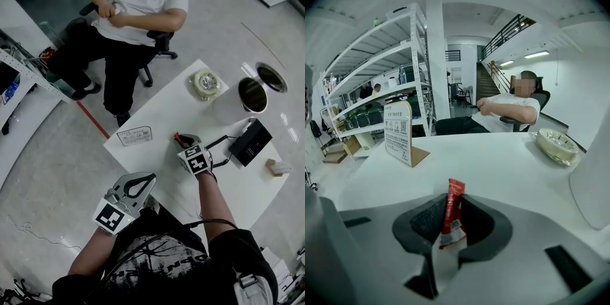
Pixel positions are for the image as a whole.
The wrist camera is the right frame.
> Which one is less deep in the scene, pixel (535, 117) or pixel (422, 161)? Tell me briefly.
Going with pixel (422, 161).
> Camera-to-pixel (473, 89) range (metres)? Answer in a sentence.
It's about 2.732 meters away.
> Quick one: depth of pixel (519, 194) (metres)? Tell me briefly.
Maybe 0.112 meters.
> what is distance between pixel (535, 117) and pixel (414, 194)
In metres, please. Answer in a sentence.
The distance is about 0.748 meters.
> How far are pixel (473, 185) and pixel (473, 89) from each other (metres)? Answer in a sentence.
I get 3.492 meters.
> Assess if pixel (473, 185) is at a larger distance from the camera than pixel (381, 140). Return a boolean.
false
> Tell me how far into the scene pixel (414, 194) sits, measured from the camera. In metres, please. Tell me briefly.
0.116 meters or so.
